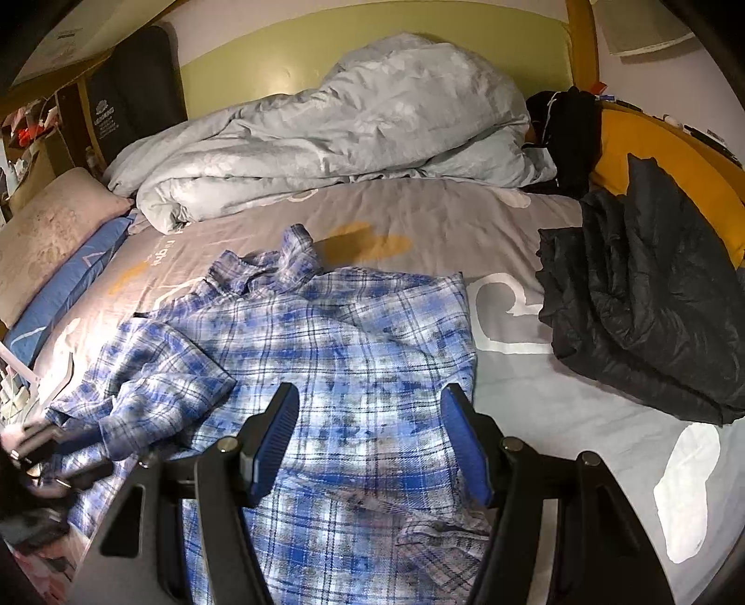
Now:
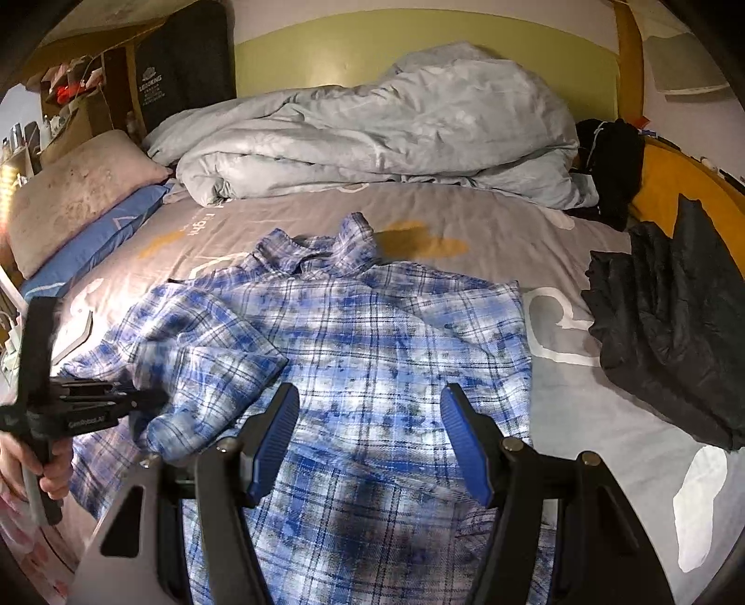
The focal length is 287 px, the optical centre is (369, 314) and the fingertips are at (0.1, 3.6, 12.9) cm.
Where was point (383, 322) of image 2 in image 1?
[320, 334]
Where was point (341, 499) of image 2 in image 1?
[284, 511]
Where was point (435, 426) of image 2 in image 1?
[369, 436]
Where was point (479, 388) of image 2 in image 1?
[416, 392]
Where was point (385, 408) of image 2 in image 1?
[321, 421]
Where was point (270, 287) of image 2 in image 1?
[220, 311]
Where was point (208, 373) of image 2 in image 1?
[164, 393]
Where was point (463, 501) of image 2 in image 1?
[394, 512]
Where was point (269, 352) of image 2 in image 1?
[219, 375]
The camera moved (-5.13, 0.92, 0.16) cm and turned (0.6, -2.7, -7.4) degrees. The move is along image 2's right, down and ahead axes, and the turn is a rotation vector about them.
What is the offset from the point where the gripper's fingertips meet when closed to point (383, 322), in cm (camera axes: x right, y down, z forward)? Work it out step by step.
Same point in image 1: (320, 334)
Lens distortion: small
Corrected for the turn = (320, 334) rotated by (-0.6, 2.7, 7.4) degrees = (331, 331)
Parallax in x = 331 − 383 = -52 px
Pixels from centre = 331 − 369 = -38 px
Depth = (focal length × move right − pixels from centre × move ahead) / parallax = (287 × (-5.13) − (-38) × 0.16) / (-52) = (-1472.31 − (-6.08)) / (-52) = -1466.23 / (-52) = 28.2 cm
Right of the camera = (x − centre x) × depth / focal length = (383 − 369) × 28.2 / 287 = 1.4 cm
Down from the camera = (y − centre y) × depth / focal length = (322 − 314) × 28.2 / 287 = 0.8 cm
Offset = (right, down, depth) − fingertips = (1.4, 0.8, 28.2) − (0.1, 3.6, 12.9) = (1.3, -2.8, 15.3) cm
Would the fingertips close on that exact spot? no
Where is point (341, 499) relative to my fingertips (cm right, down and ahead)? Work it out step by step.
Same point in image 1: (284, 511)
Lens distortion: too large to triangulate
Depth by eye ≈ 16.2 cm
Right of the camera ≈ -1.9 cm
Down from the camera ≈ 12.3 cm
Offset = (right, down, depth) − fingertips = (-1.9, 12.3, 16.2) − (0.1, 3.6, 12.9) = (-2.0, 8.7, 3.3) cm
Would the fingertips close on that exact spot? no
